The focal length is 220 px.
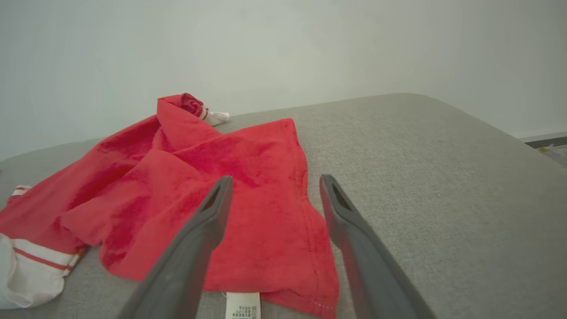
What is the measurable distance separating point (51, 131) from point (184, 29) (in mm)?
514

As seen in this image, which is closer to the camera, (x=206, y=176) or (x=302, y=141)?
(x=206, y=176)

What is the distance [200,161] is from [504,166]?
0.34 metres

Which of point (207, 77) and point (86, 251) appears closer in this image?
point (86, 251)

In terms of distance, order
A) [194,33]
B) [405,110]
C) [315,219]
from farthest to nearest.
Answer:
[194,33] > [405,110] > [315,219]

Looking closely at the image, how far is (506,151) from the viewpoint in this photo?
0.807ft

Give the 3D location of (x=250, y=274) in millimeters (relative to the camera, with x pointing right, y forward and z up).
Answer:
(-25, 163, -73)

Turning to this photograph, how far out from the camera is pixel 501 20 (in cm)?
51.0

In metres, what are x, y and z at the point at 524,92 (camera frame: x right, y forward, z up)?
(0.722, 0.611, 0.253)

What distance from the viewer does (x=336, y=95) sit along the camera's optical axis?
0.60m

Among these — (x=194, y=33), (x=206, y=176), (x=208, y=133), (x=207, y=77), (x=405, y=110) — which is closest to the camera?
(x=206, y=176)

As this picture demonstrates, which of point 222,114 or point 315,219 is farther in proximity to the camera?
point 222,114

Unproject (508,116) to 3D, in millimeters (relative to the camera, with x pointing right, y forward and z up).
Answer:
(704, 650, 190)

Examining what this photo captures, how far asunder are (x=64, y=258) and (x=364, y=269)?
0.26 m

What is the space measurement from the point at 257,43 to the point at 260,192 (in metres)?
0.46

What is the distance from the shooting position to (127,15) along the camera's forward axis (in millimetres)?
477

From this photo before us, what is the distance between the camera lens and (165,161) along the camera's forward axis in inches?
9.54

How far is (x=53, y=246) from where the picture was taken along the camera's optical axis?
7.52 inches

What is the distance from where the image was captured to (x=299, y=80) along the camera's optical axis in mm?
578

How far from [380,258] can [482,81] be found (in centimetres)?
80.4

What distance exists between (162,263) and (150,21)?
635 millimetres

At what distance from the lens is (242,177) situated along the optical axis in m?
0.25

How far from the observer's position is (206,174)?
250 millimetres
